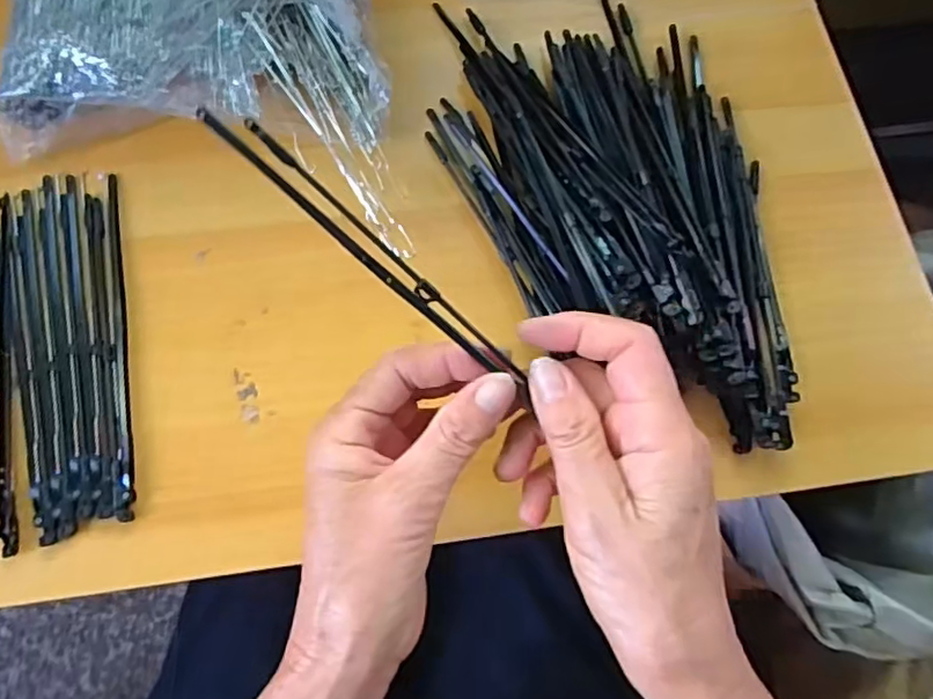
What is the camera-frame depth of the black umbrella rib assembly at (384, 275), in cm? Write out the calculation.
Edges: (205, 108), (530, 396)
Actual size across the line of sight ≈ 16.5 cm
Apparent size = √((530 - 205)² + (396 - 108)²) = 434 px
Focal length ≈ 650 px
Distance from the camera = focal length · actual size / apparent size = 650 · 16.5 / 434 = 24.7 cm
